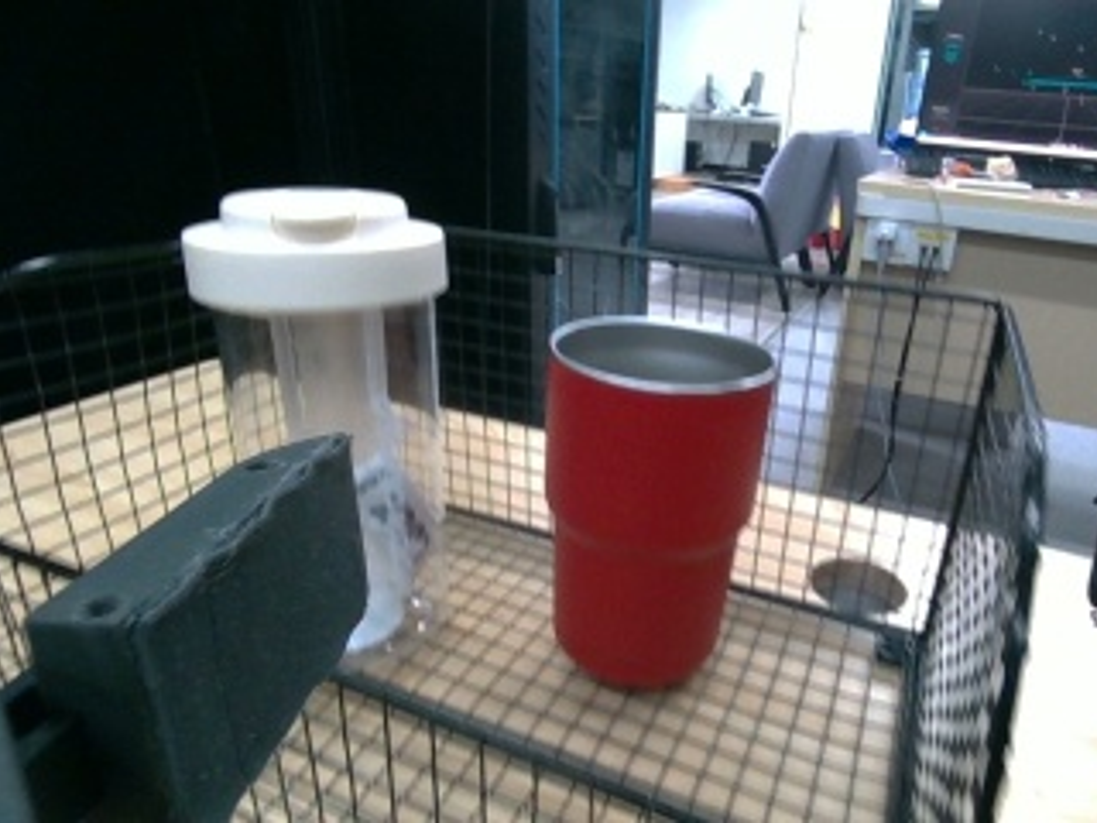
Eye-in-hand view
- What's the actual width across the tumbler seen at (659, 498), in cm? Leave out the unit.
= 7.4
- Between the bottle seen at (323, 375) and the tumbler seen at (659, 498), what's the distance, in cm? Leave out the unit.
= 11.8
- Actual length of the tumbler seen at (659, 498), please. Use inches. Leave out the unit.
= 5.8
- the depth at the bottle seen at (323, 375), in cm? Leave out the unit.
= 24.4
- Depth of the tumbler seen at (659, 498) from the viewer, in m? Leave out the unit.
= 0.253
